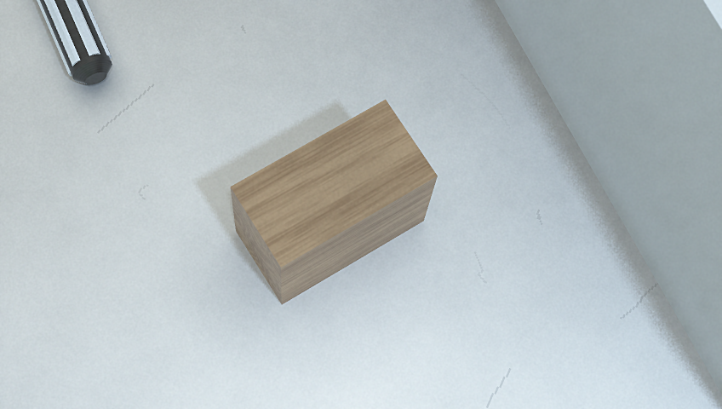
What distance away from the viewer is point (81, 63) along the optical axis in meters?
0.42

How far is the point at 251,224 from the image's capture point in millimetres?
379

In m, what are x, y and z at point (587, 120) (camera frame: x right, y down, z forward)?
(0.071, -0.026, 0.417)

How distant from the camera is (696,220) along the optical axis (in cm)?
37.3

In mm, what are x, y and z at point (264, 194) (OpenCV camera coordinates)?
(-28, -3, 378)

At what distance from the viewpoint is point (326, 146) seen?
384mm

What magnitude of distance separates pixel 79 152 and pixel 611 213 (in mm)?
171

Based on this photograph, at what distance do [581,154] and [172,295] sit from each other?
139mm

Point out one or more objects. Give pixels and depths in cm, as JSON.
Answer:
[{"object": "block", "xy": [333, 200], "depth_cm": 37.9}]

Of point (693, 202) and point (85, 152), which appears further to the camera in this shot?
point (85, 152)

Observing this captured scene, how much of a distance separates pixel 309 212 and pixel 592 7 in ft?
0.33

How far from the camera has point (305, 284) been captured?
40.5cm

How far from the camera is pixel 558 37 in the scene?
1.347 ft

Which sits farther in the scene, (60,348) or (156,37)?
(156,37)

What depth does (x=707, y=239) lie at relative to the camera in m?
0.37

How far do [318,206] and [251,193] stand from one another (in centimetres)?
1.9

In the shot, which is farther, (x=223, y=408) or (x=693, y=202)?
(x=223, y=408)

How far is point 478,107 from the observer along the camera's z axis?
1.430 ft
